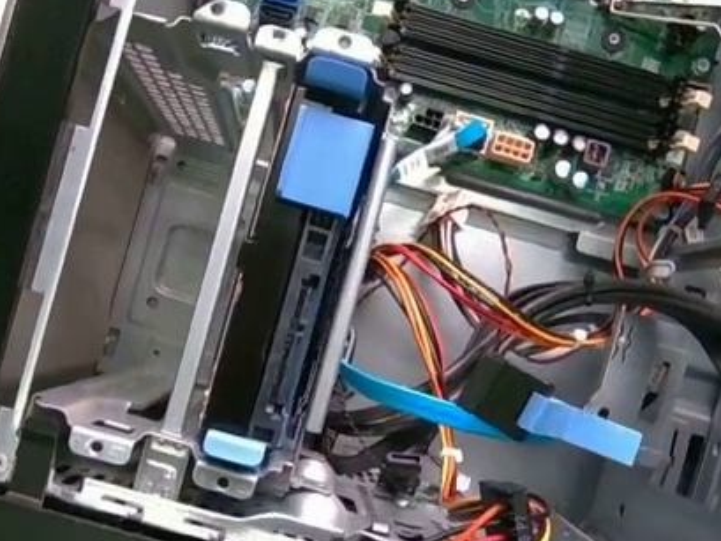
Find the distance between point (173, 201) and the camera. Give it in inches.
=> 13.6 in
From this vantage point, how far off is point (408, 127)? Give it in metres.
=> 0.342 m
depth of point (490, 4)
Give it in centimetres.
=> 35.3 cm
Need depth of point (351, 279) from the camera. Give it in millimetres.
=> 203 mm
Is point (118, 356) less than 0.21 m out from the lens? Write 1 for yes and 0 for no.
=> 0
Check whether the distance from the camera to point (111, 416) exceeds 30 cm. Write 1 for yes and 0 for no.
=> 0
